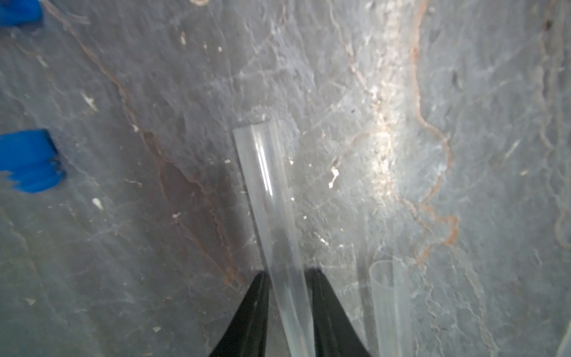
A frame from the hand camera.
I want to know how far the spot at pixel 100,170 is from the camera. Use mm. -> 82
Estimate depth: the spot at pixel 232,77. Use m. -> 0.071
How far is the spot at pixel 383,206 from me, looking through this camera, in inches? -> 3.3
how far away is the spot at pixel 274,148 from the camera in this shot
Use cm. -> 7.7
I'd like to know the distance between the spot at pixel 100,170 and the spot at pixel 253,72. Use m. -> 0.073
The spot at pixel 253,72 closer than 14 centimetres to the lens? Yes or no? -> Yes
